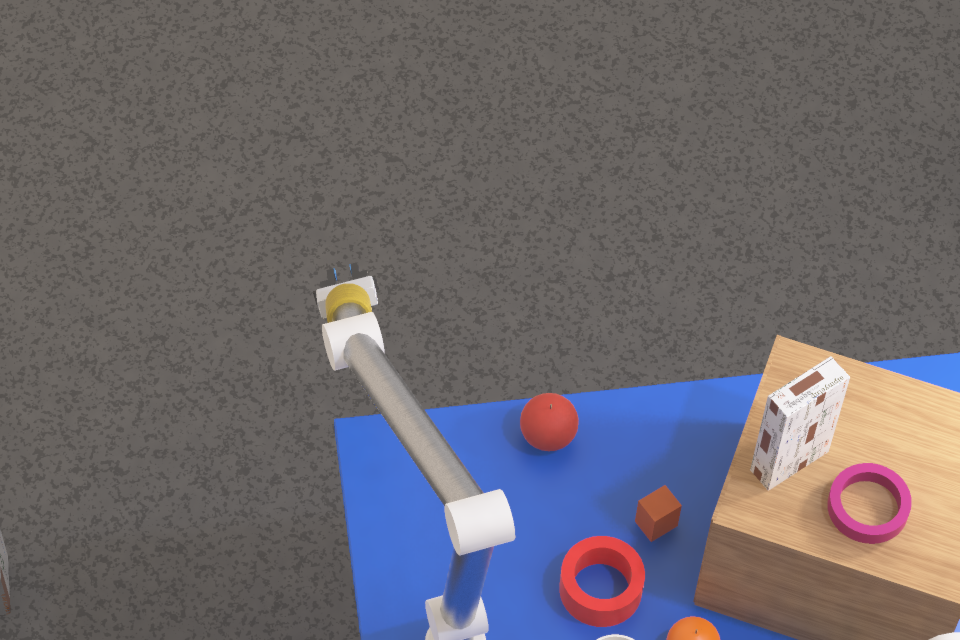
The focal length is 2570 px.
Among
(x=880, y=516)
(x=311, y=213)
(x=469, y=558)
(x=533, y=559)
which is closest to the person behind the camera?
(x=469, y=558)

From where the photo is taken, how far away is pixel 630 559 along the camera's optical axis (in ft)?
11.157

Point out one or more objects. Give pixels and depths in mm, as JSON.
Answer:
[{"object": "box", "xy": [799, 423], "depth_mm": 3135}]

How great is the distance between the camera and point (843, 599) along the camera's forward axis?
3.266 meters

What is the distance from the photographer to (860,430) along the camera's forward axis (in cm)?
330.0

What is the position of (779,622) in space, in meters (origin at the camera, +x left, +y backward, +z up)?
(-0.393, -3.377, -0.397)

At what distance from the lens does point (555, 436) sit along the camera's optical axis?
3.487 meters

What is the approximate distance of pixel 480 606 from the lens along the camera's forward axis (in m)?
3.260

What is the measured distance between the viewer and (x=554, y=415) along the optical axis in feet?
11.438

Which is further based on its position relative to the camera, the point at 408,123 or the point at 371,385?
the point at 408,123

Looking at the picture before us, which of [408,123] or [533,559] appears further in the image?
[408,123]

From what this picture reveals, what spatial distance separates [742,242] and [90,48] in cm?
129.3

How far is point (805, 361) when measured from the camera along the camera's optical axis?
132.02 inches

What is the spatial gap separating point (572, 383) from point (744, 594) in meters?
1.221

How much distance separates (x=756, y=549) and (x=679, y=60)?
6.093ft

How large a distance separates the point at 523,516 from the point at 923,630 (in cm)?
56.6

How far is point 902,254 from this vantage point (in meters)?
4.696

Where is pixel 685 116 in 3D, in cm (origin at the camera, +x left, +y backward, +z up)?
(-38.8, -485.1, 38.4)
